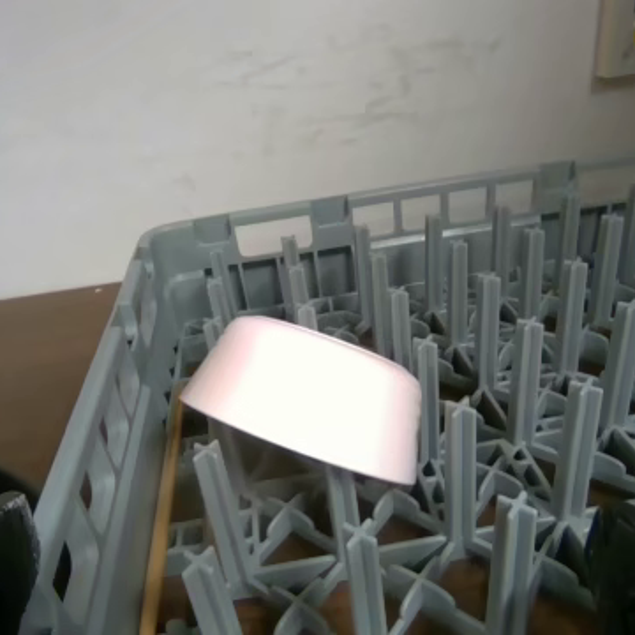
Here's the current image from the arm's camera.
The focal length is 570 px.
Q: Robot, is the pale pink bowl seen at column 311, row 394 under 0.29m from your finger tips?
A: Yep.
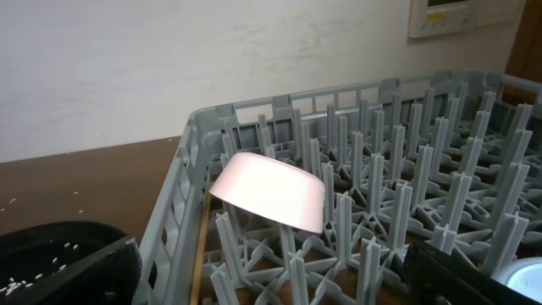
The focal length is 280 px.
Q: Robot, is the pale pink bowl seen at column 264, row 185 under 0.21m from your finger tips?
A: Yep.
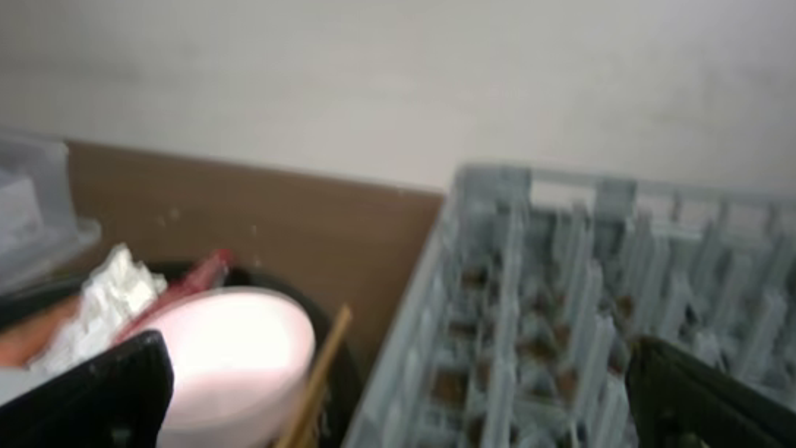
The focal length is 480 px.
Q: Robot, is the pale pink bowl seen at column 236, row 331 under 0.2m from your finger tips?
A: Nope.
